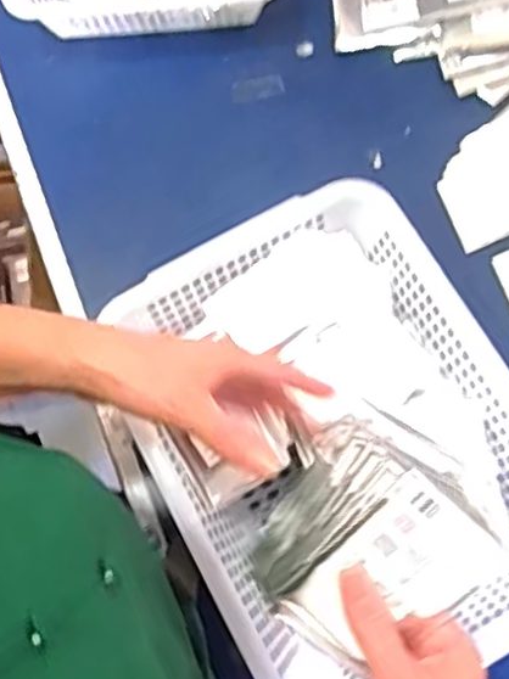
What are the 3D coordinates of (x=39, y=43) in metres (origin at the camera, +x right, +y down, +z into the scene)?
(-0.218, -0.301, 0.793)

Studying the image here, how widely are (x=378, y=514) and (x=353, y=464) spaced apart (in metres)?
0.027

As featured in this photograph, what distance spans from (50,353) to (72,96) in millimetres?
451

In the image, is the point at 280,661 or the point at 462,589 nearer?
the point at 462,589

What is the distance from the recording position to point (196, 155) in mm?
794

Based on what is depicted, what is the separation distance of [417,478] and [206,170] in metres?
0.469

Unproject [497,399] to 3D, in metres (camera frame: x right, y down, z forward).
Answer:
(0.190, 0.046, 0.642)

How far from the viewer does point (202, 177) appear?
793 millimetres

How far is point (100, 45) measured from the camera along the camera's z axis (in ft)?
2.619

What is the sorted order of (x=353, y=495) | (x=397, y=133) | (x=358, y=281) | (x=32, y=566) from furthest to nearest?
(x=397, y=133) > (x=358, y=281) > (x=353, y=495) > (x=32, y=566)

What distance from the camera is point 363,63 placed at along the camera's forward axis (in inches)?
30.99

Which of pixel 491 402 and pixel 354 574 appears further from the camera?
pixel 491 402

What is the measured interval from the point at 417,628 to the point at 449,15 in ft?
1.902

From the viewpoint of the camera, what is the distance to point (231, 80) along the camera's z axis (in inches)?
31.03

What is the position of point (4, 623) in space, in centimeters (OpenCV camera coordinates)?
(-8.1, 9.1, 26.9)

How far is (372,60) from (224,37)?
5.93 inches

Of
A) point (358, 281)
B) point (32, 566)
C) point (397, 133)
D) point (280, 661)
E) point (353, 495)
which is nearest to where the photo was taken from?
point (32, 566)

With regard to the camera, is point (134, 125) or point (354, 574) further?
point (134, 125)

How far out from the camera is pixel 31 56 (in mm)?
793

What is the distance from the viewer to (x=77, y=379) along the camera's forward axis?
17.34 inches

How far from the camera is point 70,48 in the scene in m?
0.796

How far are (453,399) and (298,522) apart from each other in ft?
0.866

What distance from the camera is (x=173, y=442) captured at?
0.625m
